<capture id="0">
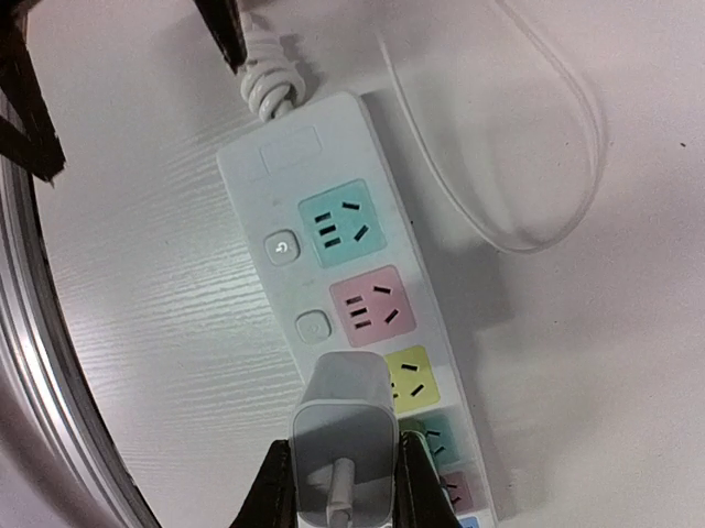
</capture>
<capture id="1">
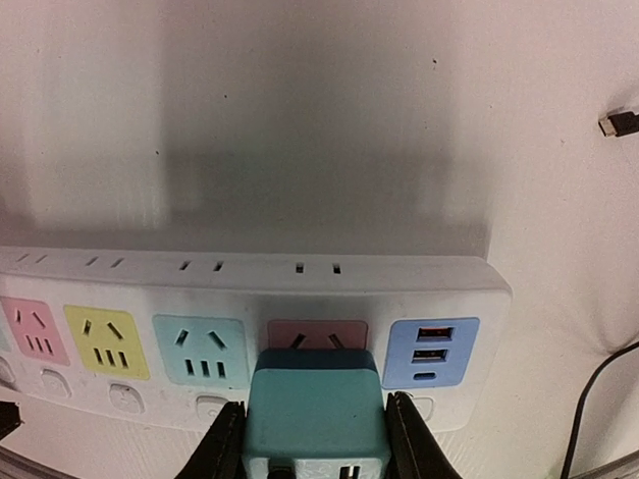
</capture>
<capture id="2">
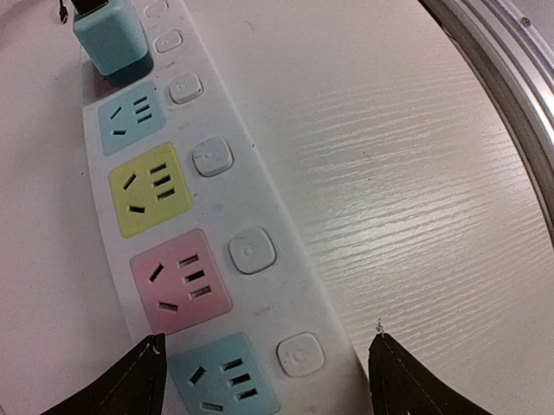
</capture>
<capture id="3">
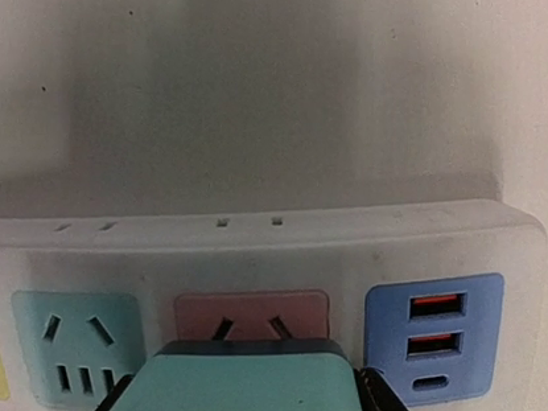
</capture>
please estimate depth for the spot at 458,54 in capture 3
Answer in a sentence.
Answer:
The camera sees the spot at 458,54 in capture 3 at a depth of 116mm.
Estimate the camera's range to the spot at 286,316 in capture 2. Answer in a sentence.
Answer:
The range from the camera to the spot at 286,316 in capture 2 is 103mm.
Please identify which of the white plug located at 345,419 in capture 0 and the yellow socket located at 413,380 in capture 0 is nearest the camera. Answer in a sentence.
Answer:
Checking the white plug located at 345,419 in capture 0 against the yellow socket located at 413,380 in capture 0, the one with less depth is the white plug.
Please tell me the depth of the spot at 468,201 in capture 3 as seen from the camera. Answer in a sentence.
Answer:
The camera sees the spot at 468,201 in capture 3 at a depth of 122mm.
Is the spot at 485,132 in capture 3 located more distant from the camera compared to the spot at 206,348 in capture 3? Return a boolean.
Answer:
true
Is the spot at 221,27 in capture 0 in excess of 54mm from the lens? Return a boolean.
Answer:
true
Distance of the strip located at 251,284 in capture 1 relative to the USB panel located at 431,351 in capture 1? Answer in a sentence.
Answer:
From the USB panel located at 431,351 in capture 1 to the strip located at 251,284 in capture 1 it is 63mm.
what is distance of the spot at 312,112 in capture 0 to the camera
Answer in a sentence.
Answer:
The distance from the camera to the spot at 312,112 in capture 0 is 169mm.
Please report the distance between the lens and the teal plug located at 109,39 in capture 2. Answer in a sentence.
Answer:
The camera sees the teal plug located at 109,39 in capture 2 at a depth of 107mm.
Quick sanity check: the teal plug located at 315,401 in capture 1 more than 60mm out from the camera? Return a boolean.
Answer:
true
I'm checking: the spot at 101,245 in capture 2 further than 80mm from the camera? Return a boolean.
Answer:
true
